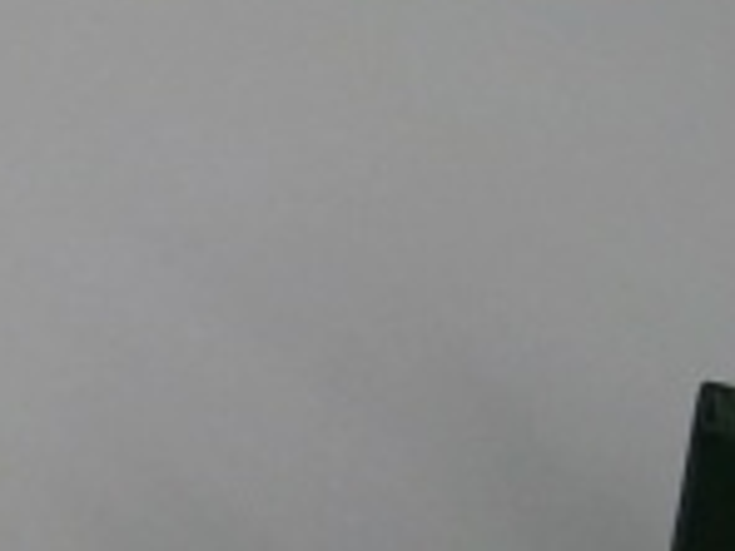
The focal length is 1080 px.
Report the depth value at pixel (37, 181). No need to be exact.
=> Roughly 24cm
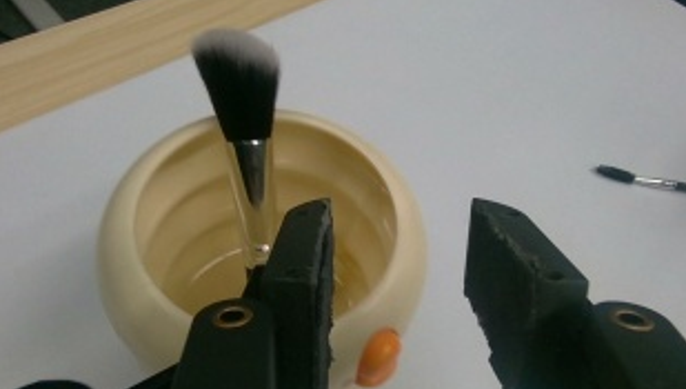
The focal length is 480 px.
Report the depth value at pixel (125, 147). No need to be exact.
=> Roughly 27cm
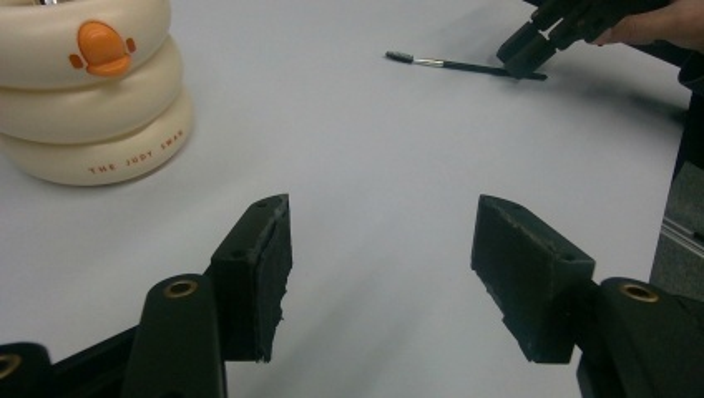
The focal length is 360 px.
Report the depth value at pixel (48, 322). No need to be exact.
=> Roughly 16cm
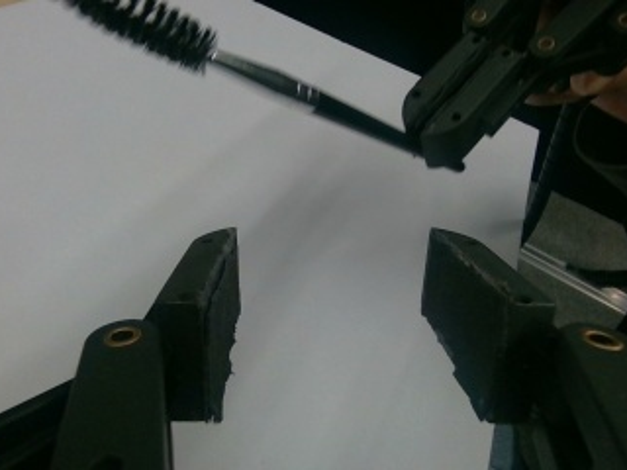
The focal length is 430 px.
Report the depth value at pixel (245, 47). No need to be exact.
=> Roughly 44cm
